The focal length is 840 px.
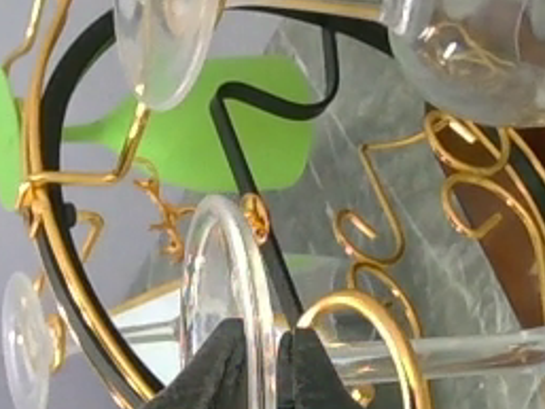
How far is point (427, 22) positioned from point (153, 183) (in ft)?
0.403

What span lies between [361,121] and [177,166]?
0.184 metres

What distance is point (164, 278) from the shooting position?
916 mm

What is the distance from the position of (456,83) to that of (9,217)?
2.025 feet

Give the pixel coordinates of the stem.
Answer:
(501, 350)

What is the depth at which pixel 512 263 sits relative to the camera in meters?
0.463

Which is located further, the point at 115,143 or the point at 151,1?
the point at 115,143

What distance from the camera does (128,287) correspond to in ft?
3.317

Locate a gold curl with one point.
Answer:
[416, 386]

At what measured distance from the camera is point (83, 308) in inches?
10.61

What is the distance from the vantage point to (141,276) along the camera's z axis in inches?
38.74

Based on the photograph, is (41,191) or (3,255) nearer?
(41,191)

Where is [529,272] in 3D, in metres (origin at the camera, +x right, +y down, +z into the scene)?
(0.140, 0.037, 0.450)

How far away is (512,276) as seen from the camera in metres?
0.463

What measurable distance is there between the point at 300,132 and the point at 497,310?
0.525 ft

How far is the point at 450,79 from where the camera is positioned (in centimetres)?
27.2

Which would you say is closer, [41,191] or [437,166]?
[41,191]

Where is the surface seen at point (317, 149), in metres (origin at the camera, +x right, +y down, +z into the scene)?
(0.035, -0.043, 0.657)

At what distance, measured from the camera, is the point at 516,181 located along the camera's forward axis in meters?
0.437
